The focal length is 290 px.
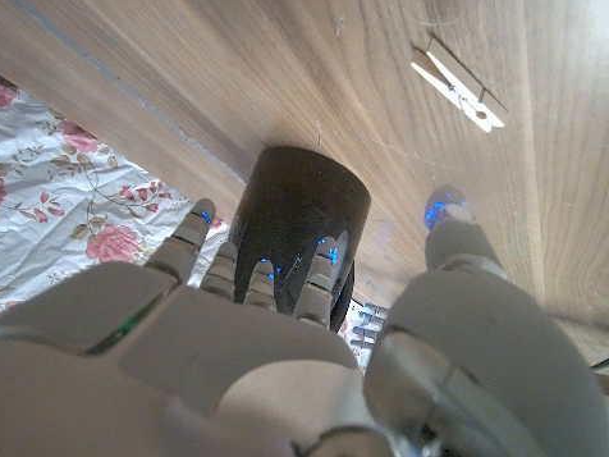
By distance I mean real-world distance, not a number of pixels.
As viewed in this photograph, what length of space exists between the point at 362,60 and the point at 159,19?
165 mm

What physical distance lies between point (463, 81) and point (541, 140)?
7.2 centimetres

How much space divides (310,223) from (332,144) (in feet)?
0.250

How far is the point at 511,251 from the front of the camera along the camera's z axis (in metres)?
0.340

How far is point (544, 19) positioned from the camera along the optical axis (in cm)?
14.2

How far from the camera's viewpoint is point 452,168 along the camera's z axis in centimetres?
25.5

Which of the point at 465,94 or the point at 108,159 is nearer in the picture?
the point at 465,94

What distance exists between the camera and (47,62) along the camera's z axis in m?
0.353

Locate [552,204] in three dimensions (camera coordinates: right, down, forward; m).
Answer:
(0.215, -0.019, 0.247)

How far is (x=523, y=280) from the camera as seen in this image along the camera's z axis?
39.4 centimetres

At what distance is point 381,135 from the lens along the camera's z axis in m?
0.250

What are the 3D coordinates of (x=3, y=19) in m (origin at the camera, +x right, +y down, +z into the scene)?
(-0.317, -0.202, 0.311)

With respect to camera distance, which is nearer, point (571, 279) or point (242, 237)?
point (242, 237)

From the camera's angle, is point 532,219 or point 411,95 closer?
point 411,95

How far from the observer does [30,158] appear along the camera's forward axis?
475 mm

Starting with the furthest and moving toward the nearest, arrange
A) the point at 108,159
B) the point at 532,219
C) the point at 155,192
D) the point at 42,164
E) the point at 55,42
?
the point at 155,192 → the point at 108,159 → the point at 42,164 → the point at 55,42 → the point at 532,219

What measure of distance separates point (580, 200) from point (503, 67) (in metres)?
0.143

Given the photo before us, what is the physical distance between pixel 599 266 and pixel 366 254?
30.8cm

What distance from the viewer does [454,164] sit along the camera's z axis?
0.249m

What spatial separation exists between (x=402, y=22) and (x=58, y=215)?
23.46 inches

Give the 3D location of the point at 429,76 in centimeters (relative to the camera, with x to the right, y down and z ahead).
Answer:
(8.1, -9.1, 18.8)

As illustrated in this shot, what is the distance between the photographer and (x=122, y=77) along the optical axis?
0.323 m

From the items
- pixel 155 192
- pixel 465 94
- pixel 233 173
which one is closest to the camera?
pixel 465 94
